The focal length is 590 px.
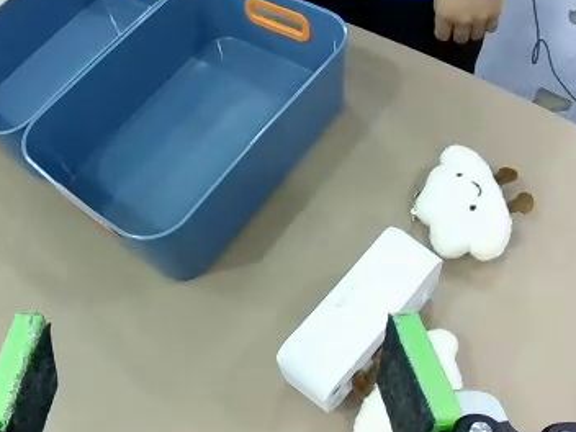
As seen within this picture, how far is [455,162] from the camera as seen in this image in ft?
1.628

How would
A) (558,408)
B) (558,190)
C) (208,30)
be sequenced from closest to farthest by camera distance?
1. (558,408)
2. (558,190)
3. (208,30)

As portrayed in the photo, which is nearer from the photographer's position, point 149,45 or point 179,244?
point 179,244

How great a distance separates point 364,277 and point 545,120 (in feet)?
0.902

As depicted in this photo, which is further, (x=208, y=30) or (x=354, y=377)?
(x=208, y=30)

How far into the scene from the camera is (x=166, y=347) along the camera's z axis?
48.5 cm

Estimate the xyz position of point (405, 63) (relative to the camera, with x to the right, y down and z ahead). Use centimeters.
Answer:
(12.6, -15.8, 60.6)

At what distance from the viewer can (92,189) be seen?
569 millimetres

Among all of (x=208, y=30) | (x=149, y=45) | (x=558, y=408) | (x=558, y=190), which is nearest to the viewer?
(x=558, y=408)

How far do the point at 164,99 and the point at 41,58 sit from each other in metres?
0.204

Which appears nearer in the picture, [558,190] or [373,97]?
[558,190]

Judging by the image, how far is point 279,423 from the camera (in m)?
0.443

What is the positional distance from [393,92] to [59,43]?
422 mm

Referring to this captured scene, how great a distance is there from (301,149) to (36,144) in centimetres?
24.7

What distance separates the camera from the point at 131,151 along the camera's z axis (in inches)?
23.09

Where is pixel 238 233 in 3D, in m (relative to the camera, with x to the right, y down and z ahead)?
(-0.044, 0.015, 0.529)

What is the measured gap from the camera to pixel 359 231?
51.7 cm

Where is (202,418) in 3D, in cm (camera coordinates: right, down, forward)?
(-6.4, 16.1, 45.1)

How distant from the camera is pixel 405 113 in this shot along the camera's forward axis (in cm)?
57.4

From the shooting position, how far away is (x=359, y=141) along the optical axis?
565mm

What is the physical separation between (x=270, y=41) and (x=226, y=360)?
331 mm

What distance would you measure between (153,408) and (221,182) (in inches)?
7.58

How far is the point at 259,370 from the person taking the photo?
1.531 feet
